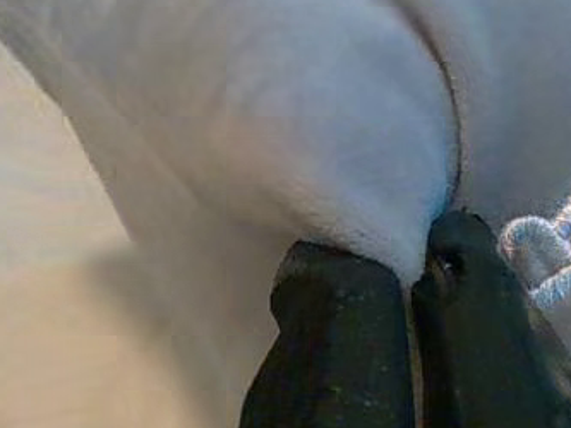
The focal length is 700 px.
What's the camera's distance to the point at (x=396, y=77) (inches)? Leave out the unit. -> 3.9
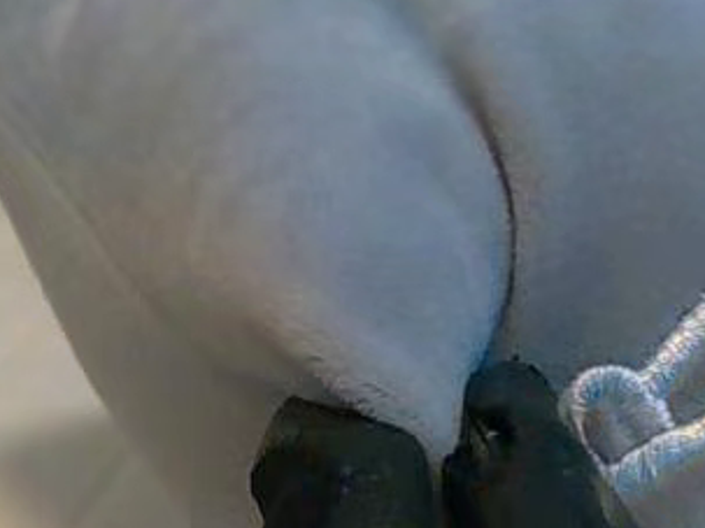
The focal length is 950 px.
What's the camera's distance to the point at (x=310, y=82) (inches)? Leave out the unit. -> 4.2
